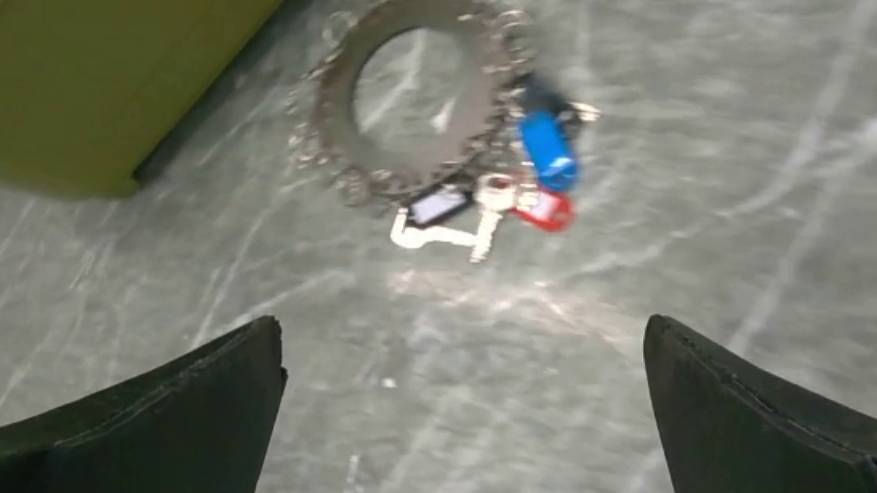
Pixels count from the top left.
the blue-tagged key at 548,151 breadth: 2 cm
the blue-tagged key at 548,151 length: 5 cm
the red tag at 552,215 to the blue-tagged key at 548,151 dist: 4 cm
